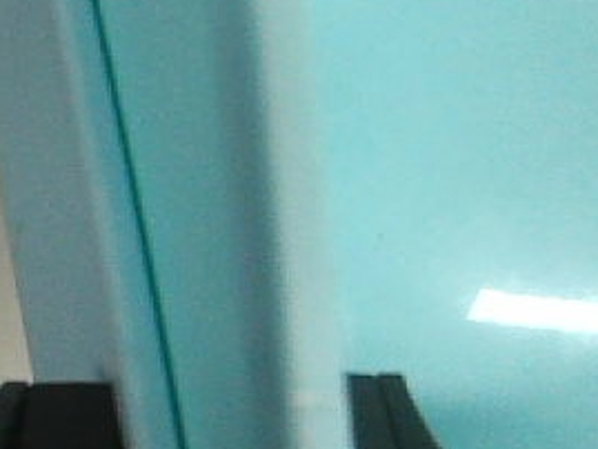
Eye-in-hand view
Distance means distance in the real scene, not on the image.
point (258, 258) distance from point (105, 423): 26 mm
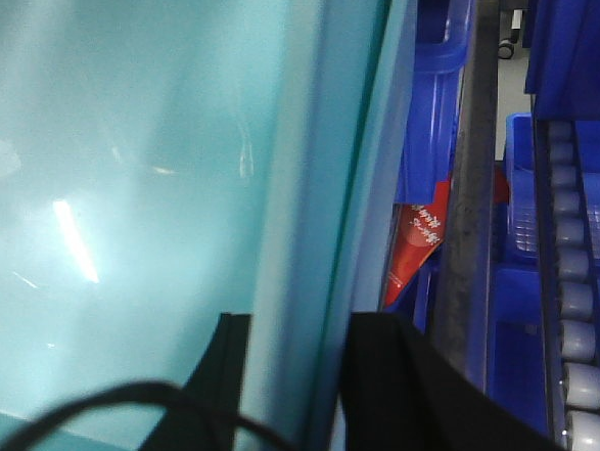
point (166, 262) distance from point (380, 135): 124 mm
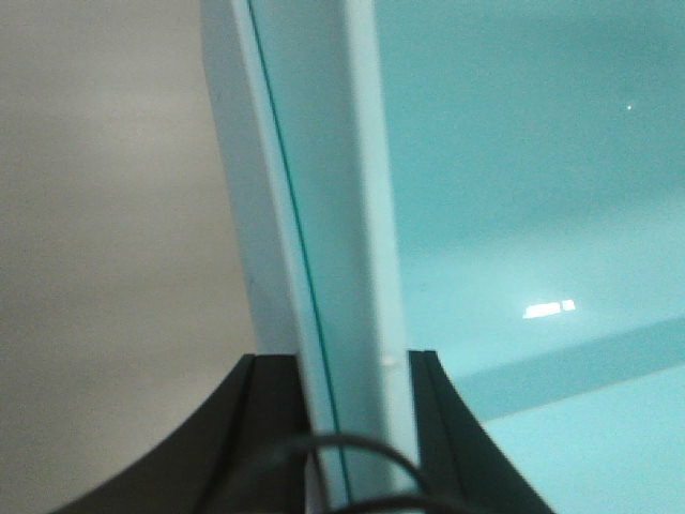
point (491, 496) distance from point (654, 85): 225 mm
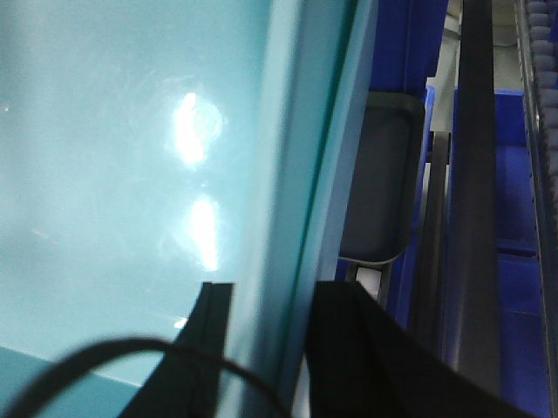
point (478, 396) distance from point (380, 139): 428 mm
